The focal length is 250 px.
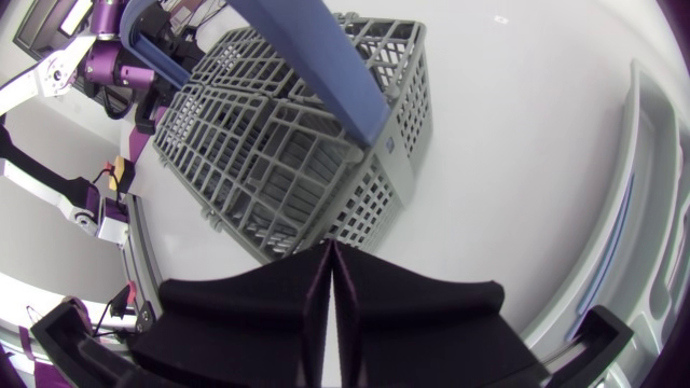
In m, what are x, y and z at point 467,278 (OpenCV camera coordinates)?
(0.103, 0.075, 0.160)

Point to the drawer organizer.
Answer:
[636,217]

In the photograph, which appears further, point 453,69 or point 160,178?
point 160,178

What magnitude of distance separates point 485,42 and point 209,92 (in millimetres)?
301

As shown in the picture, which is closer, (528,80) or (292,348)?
(292,348)

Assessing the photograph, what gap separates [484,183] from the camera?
178mm

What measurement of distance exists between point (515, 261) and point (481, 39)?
0.828ft

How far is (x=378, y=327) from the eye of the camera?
0.124 feet

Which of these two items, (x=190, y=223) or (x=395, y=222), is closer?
(x=395, y=222)

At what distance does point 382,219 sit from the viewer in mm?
162

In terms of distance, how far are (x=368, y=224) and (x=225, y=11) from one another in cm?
92.1

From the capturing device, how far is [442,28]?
252mm

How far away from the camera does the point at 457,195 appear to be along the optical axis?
18.5cm

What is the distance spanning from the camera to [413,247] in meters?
0.19

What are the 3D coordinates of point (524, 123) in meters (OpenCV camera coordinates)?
(0.179, -0.055, 0.176)

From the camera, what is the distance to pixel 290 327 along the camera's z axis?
0.121ft

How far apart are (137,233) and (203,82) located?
1.161 ft

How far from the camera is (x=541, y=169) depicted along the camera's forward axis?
0.16 meters
